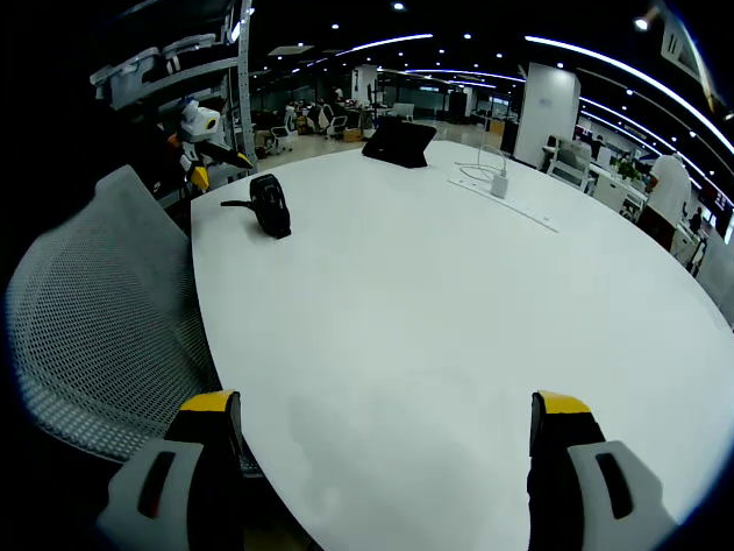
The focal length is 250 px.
* **depth reading for point (344, 425):** 17 cm
* **depth reading for point (259, 407):** 17 cm
* **depth reading for point (529, 345):** 21 cm
* **depth reading for point (305, 233):** 38 cm
* **depth reading for point (435, 235):** 37 cm
* **depth reading for point (257, 473):** 13 cm
* **measured distance point (259, 407) to point (305, 233):** 27 cm
* **3D distance between point (435, 235) and point (344, 425):** 29 cm
